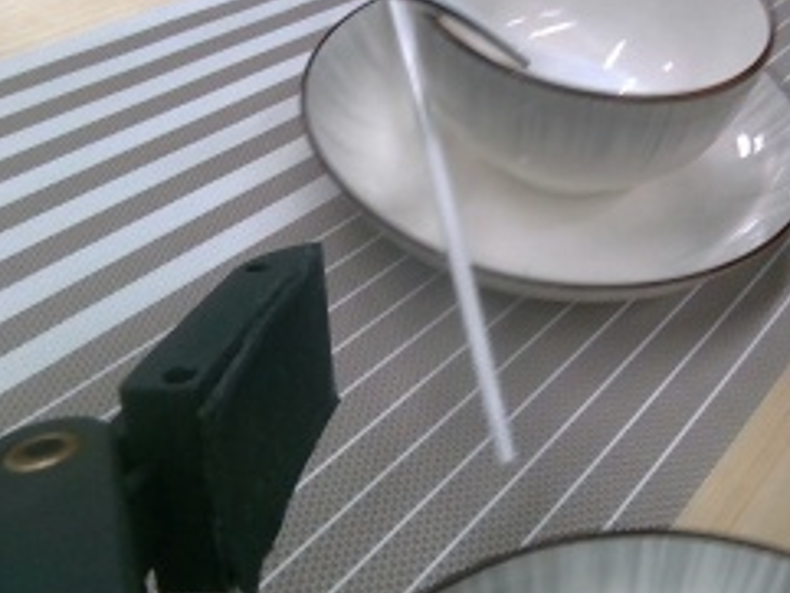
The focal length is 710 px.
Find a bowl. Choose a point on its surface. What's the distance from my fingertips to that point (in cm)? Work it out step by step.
Where the fingertips would meet: at (559, 289), depth ~ 11.4 cm
Bowl: at (634, 18), depth ~ 26.3 cm
Ahead = object depth - fingertip depth = 26.3 - 11.4 = 14.9 cm
Right of the fingertips ~ 4.0 cm
Down from the fingertips ~ -9.0 cm
Straight-line distance = sqrt(ahead**2 + right**2 + down**2) = sqrt(14.9**2 + 4.0**2 + (-9.0)**2) = 17.9 cm
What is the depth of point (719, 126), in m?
0.212
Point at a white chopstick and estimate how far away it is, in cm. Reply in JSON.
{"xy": [454, 250], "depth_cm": 19.1}
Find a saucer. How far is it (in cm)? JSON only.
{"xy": [631, 244], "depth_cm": 24.2}
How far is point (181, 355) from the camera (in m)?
0.067
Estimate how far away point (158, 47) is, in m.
0.301
